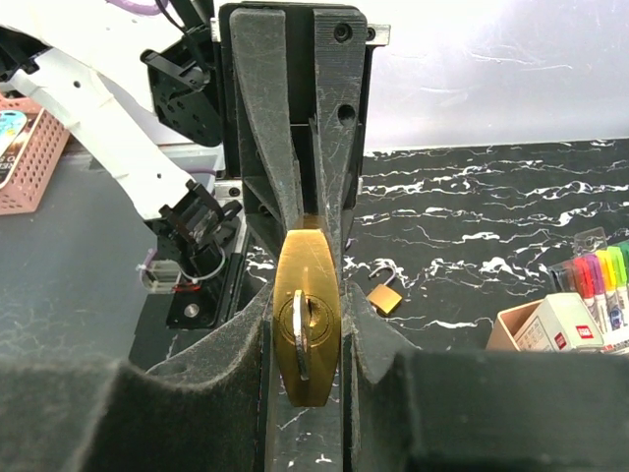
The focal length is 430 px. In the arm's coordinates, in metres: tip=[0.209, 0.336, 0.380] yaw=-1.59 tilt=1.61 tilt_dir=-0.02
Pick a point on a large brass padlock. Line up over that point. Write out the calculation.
Large brass padlock: pixel (307, 294)
Going straight down, the gripper lands: below the picture
Offset right in the picture ~ 0.005 m
Offset up in the picture ~ -0.029 m, ignoring height (the point only appears above the landing spot because of the viewpoint)
Picture right, in the arm's axes = (cos(yaw), sin(yaw)) = (cos(-1.59), sin(-1.59)) = (-0.019, -1.000)
Picture up, in the arm's axes = (-sin(yaw), cos(yaw)) = (1.000, -0.019)
Move = offset right * picture right + offset up * picture up = 0.005 * (-0.019, -1.000) + (-0.029) * (1.000, -0.019) = (-0.029, -0.004) m
Goal = tip + move = (0.209, 0.336) + (-0.029, -0.004) = (0.180, 0.332) m
Length of the move = sqrt((-0.029)**2 + (-0.004)**2) = 0.029 m
Lined up already (within 0.02 m)? 0.029 >= 0.02, so no
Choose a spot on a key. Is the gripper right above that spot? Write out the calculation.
Key: pixel (302, 338)
Going straight down, the gripper lands: below the picture
Offset right in the picture ~ 0.004 m
Offset up in the picture ~ -0.039 m, ignoring height (the point only appears above the landing spot because of the viewpoint)
Picture right, in the arm's axes = (cos(yaw), sin(yaw)) = (cos(-1.59), sin(-1.59)) = (-0.019, -1.000)
Picture up, in the arm's axes = (-sin(yaw), cos(yaw)) = (1.000, -0.019)
Move = offset right * picture right + offset up * picture up = 0.004 * (-0.019, -1.000) + (-0.039) * (1.000, -0.019) = (-0.039, -0.003) m
Goal = tip + move = (0.209, 0.336) + (-0.039, -0.003) = (0.170, 0.333) m
Length of the move = sqrt((-0.039)**2 + (-0.003)**2) = 0.039 m
Lined up (within 0.02 m)? 0.039 >= 0.02, so no
